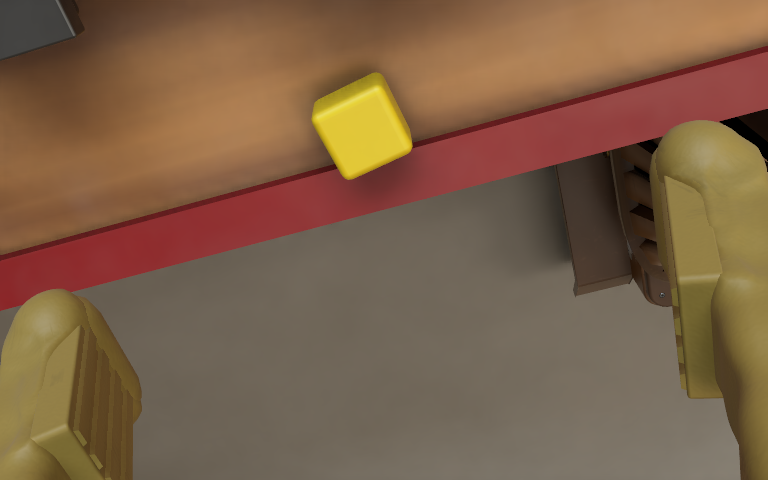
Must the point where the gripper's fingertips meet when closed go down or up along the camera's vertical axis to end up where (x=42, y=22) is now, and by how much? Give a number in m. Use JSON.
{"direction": "up", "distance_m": 0.065}

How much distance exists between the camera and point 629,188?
92.4 centimetres

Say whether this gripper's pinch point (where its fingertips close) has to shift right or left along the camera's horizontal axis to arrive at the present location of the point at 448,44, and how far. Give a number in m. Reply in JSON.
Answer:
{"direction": "right", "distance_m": 0.023}

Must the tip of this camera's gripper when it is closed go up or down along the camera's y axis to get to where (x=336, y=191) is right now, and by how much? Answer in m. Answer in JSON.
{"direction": "up", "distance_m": 0.023}

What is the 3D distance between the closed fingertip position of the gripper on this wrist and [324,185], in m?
0.124

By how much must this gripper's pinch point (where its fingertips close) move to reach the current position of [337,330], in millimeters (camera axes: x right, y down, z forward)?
(-82, 158, 1174)

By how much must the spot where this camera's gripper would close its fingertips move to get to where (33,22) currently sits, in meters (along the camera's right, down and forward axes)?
(-0.094, -0.065, 0.061)

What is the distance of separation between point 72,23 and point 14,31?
0.016 m

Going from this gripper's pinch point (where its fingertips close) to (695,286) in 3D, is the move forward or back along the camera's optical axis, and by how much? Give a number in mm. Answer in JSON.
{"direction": "back", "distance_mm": 43}

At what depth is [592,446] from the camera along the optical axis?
1471mm

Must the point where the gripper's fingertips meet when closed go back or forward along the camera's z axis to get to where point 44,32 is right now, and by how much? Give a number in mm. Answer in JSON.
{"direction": "forward", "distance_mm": 62}

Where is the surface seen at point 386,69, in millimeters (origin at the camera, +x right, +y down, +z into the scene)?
(1, -57, 240)

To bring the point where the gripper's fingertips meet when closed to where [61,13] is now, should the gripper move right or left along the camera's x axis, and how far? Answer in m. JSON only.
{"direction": "left", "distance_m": 0.085}

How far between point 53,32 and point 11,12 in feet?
0.037

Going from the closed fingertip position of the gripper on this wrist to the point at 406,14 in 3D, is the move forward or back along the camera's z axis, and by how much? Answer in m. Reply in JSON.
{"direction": "forward", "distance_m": 0.096}

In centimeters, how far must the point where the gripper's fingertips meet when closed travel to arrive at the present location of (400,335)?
119.5

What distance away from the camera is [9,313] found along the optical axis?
1273 mm

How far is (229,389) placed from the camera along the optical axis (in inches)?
54.00

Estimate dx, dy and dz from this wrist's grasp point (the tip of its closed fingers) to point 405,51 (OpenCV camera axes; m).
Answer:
(0.009, -0.068, 0.102)
